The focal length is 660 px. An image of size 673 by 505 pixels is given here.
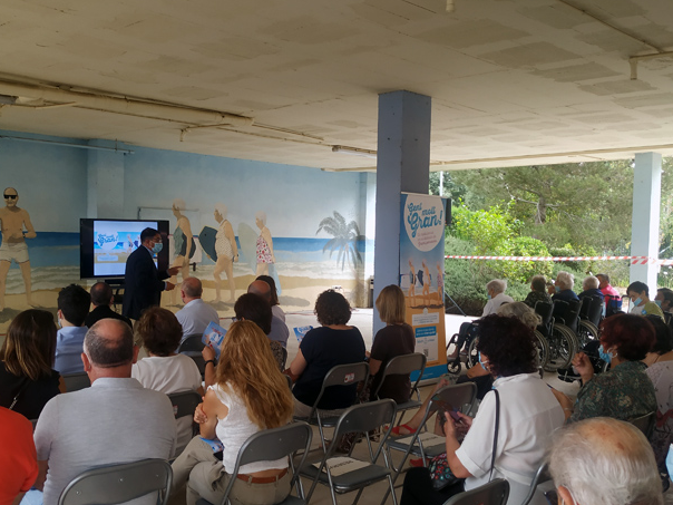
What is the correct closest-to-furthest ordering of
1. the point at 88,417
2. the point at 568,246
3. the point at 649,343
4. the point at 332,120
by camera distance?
1. the point at 88,417
2. the point at 649,343
3. the point at 332,120
4. the point at 568,246

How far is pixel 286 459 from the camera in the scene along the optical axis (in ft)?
9.49

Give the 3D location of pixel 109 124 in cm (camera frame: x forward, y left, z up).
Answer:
(958, 329, 185)

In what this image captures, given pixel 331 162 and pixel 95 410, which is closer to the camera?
pixel 95 410

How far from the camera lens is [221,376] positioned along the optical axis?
2.85m

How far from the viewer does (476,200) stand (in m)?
26.5

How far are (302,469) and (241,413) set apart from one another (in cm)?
63

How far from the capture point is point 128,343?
2516mm

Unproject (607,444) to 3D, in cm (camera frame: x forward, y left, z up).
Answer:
(142, -58, -41)

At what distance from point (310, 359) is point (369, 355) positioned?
832 mm

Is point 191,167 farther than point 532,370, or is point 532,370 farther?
point 191,167

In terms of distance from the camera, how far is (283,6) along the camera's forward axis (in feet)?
15.0

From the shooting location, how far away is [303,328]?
493 centimetres

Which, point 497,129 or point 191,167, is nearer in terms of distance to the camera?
point 497,129

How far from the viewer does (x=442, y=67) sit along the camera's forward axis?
242 inches

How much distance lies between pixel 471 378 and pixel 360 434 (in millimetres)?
1109

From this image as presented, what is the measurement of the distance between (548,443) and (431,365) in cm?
480

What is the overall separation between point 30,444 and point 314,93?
5.83 meters

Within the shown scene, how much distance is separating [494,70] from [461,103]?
1.49m

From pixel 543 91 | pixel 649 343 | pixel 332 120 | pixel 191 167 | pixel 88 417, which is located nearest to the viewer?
pixel 88 417

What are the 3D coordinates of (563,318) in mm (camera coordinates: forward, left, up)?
(8235, -2793, -815)

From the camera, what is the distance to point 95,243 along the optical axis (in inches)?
423

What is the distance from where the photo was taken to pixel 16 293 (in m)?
10.5
